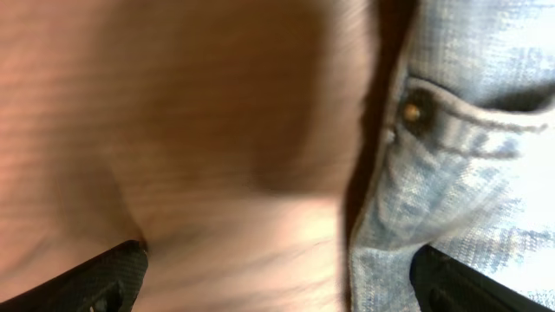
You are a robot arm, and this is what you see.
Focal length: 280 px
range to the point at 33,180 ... 0.09m
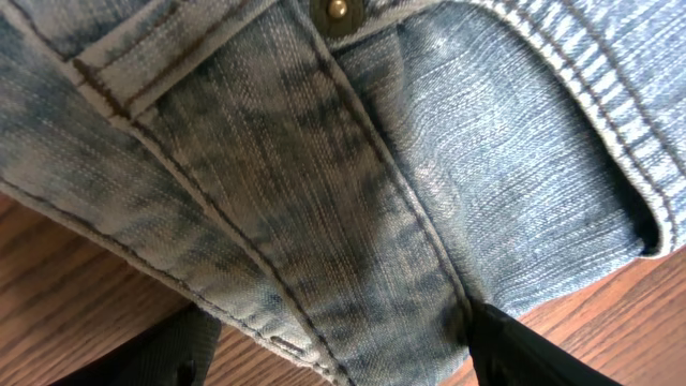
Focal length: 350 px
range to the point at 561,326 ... 0.12m
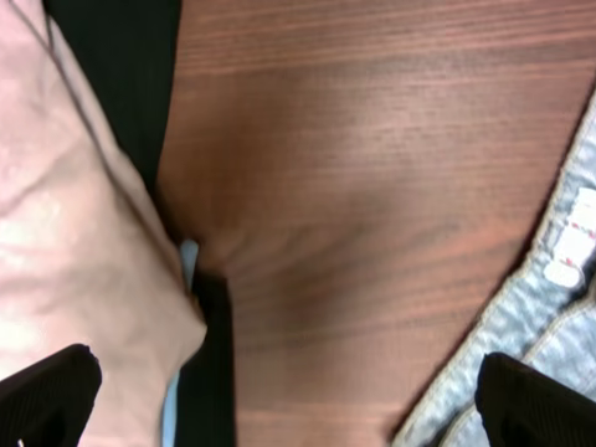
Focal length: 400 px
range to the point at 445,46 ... 0.21m
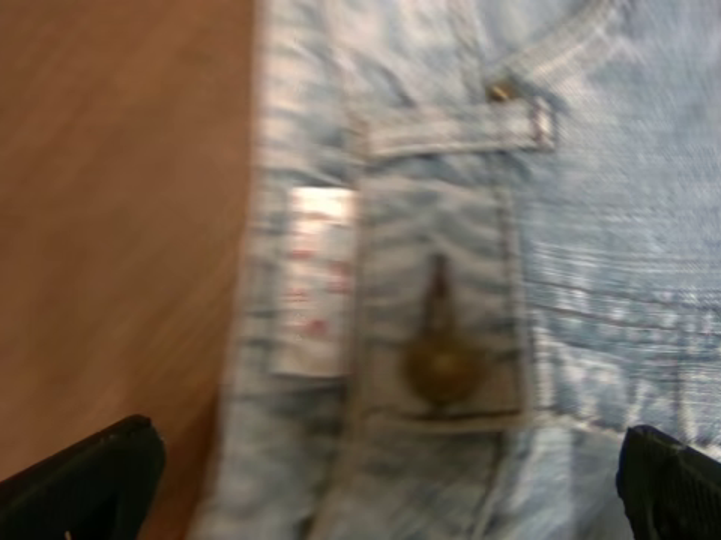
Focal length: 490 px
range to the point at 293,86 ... 0.15m
